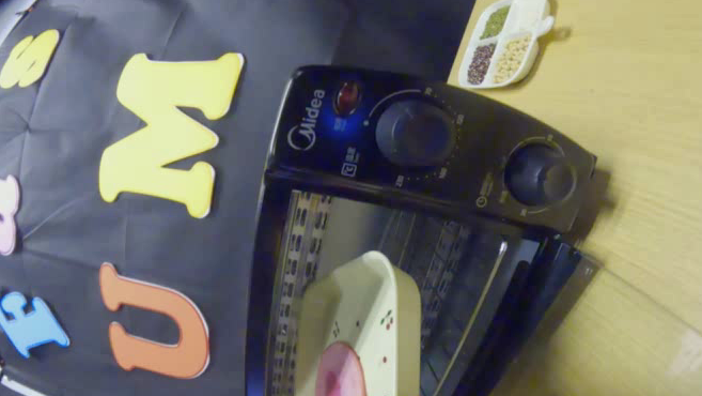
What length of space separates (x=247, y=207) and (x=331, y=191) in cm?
48.9

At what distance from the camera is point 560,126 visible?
241mm

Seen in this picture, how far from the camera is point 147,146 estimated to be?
572mm

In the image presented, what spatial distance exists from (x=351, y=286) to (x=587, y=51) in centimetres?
28.7

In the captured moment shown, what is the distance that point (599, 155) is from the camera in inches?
7.63

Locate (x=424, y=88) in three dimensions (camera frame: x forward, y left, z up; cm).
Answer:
(13.9, -3.0, 5.5)

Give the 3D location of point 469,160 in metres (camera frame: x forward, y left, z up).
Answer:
(0.148, -0.053, 0.021)

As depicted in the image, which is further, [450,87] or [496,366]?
[496,366]

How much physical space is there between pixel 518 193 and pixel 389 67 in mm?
483

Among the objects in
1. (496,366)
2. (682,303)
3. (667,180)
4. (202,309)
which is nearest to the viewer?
(682,303)

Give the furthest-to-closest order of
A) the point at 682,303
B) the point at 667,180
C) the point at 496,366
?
the point at 496,366 > the point at 667,180 > the point at 682,303

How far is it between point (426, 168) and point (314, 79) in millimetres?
65

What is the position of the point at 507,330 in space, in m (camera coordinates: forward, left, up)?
(0.194, -0.104, -0.097)

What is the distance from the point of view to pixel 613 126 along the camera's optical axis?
0.600ft

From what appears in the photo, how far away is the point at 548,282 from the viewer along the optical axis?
0.174m

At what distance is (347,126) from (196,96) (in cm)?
54.2

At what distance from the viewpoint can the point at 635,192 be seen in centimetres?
15.7

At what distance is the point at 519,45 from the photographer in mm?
293

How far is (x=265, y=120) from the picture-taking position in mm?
576

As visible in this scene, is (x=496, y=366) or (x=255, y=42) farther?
(x=255, y=42)

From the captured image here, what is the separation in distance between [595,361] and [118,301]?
32.75 inches

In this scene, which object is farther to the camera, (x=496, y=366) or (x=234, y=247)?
(x=234, y=247)

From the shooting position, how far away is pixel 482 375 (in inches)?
7.98
